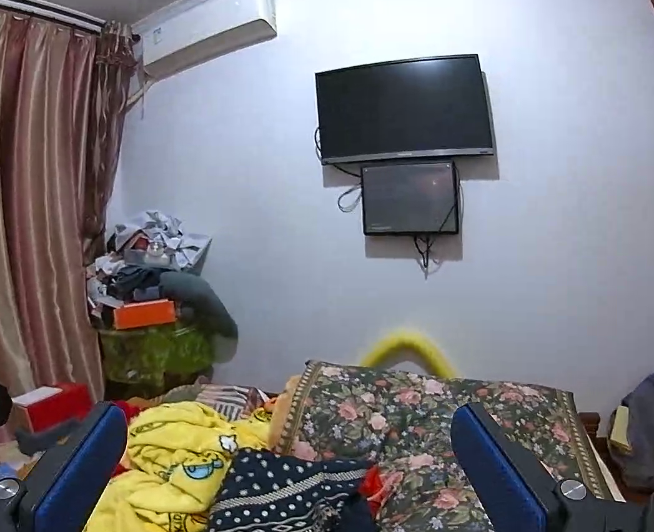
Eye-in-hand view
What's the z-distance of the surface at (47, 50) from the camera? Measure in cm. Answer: 148.8 centimeters
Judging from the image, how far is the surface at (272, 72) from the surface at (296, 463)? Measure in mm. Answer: 1772 millimeters
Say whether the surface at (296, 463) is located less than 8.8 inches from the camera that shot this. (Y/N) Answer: N
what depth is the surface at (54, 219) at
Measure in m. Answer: 1.566 meters
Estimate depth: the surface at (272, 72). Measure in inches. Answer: 68.5 inches
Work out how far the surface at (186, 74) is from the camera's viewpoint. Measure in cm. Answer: 192.4 centimeters
